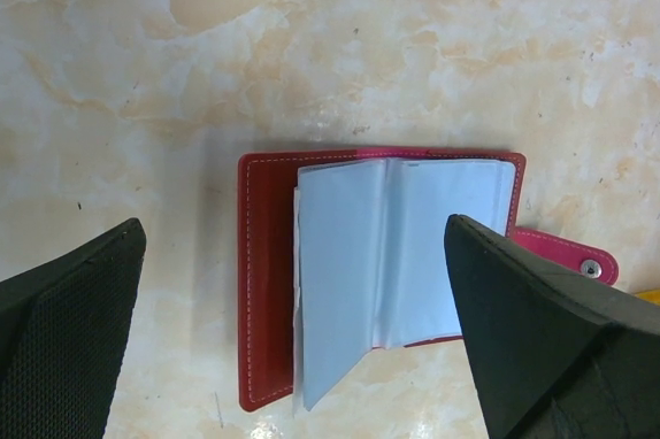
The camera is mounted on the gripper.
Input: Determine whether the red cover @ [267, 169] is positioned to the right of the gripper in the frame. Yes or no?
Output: No
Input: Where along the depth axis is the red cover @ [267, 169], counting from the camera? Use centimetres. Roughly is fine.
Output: 21 cm
